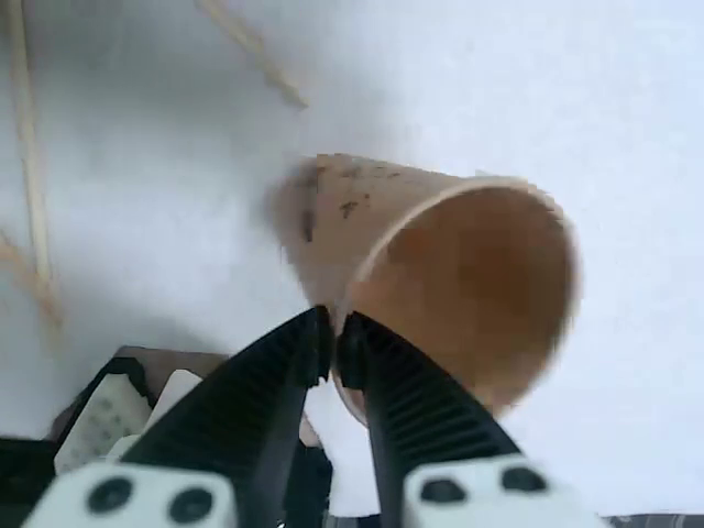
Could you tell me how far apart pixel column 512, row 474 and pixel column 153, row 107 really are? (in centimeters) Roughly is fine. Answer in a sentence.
The direct distance between pixel column 512, row 474 and pixel column 153, row 107 works out to 18 centimetres.

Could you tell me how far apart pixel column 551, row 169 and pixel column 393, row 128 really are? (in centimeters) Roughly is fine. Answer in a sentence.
The direct distance between pixel column 551, row 169 and pixel column 393, row 128 works out to 7 centimetres.

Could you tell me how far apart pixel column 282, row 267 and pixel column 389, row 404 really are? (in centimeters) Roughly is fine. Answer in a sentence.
The direct distance between pixel column 282, row 267 and pixel column 389, row 404 works out to 13 centimetres.

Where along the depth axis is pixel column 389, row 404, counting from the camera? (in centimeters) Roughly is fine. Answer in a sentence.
The z-distance from the camera to pixel column 389, row 404 is 10 centimetres.

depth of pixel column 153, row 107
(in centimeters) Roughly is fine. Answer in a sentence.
Measured from the camera, pixel column 153, row 107 is 19 centimetres away.

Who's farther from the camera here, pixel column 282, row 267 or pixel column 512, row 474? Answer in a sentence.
Of pixel column 282, row 267 and pixel column 512, row 474, the one with the larger depth is pixel column 282, row 267.

